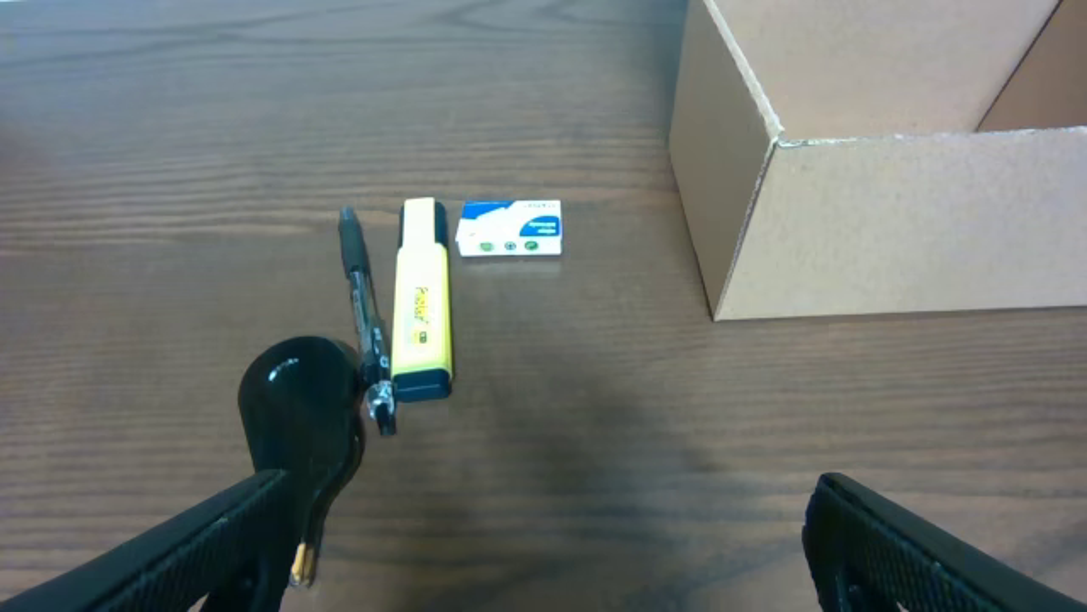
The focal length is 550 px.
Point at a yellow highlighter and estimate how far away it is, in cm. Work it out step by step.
Position in the image: (420, 308)
Endpoints: (394, 299), (449, 299)
Size in the image = 449 − 394 = 55 px
Actual size ≈ 2.5 cm
Depth = focal length × actual size / size in the image = 550 × 2.5 / 55 = 25.0 cm
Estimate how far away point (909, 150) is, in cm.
18.1
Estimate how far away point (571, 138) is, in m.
0.349
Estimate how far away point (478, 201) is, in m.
0.315
